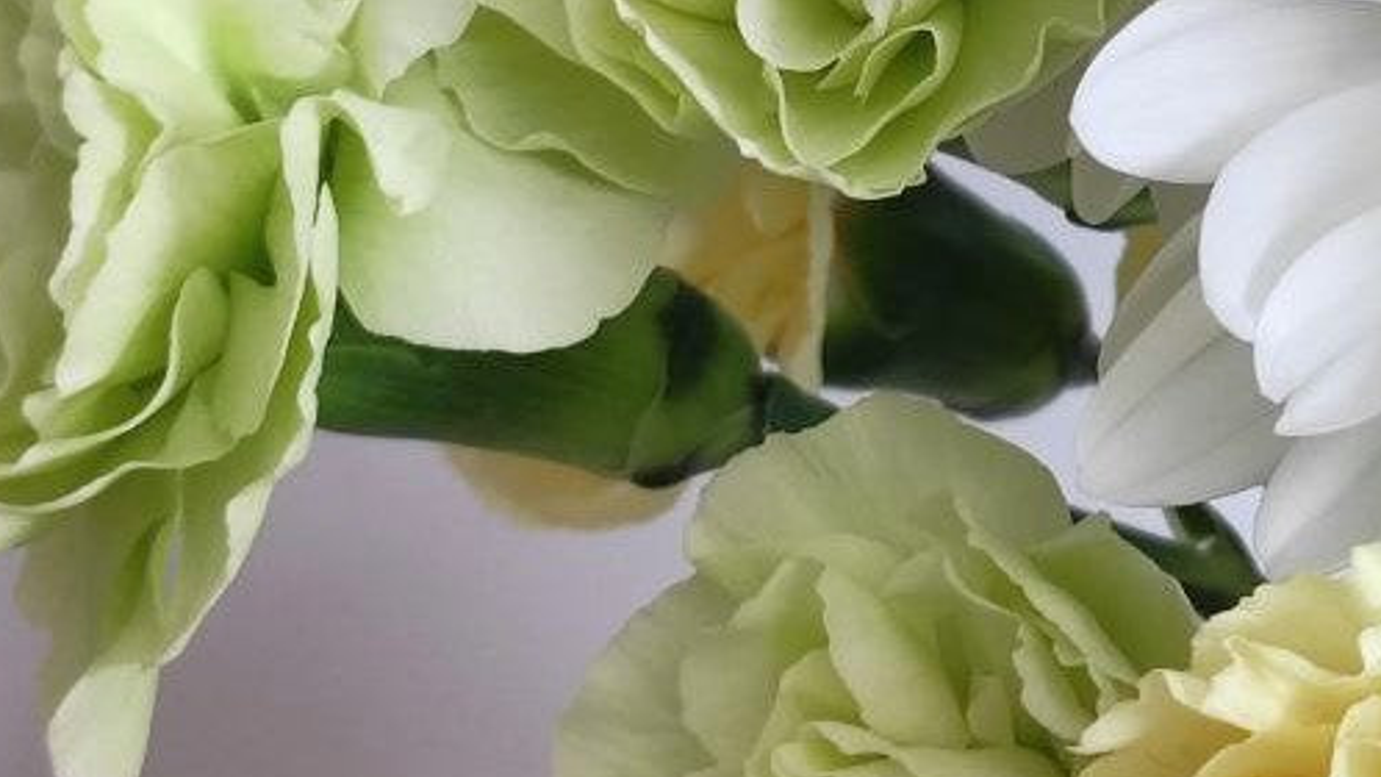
At full length, the green sepal near x=572, y=392 measures close to 2.6 cm.
